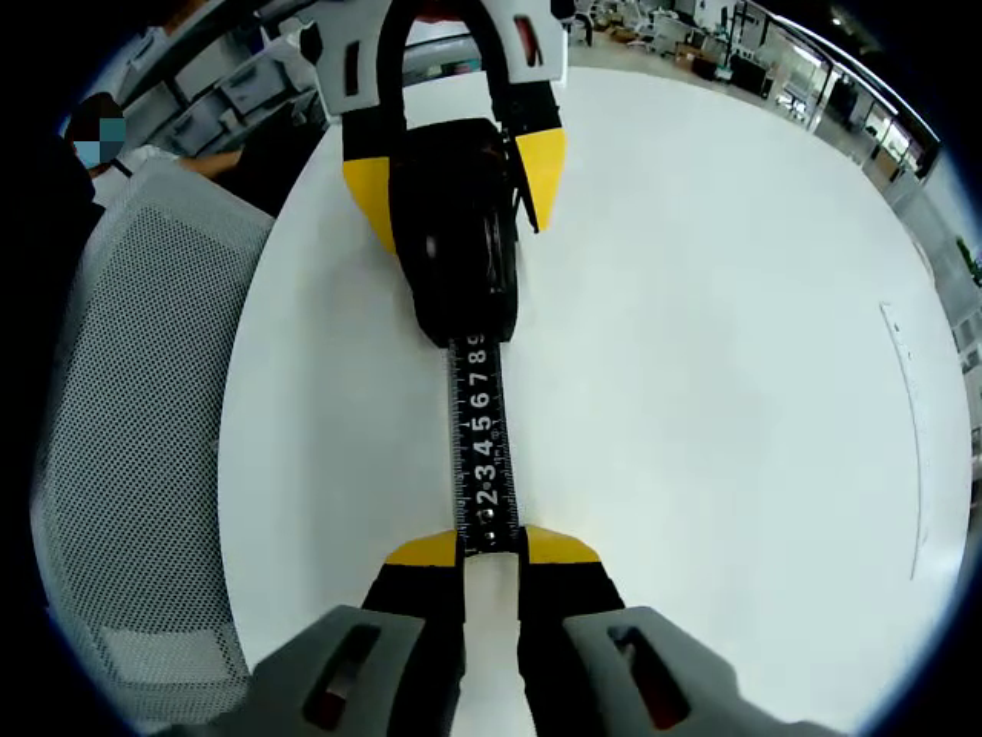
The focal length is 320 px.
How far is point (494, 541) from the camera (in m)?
0.11
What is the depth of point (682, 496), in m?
0.12
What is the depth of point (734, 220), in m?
0.17
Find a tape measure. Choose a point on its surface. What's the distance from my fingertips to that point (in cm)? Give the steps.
Where the fingertips would meet: at (505, 528), depth ≈ 12.5 cm
Tape measure: at (485, 515), depth ≈ 11.8 cm
Forward = object depth - fingertip depth = 11.8 - 12.5 = -0.7 cm
Right of the fingertips ≈ -0.8 cm
Down from the fingertips ≈ -1.0 cm
Total distance = √(forward² + right² + down²) = √((-0.7)² + (-0.8)² + (-1.0)²) = 1.5 cm
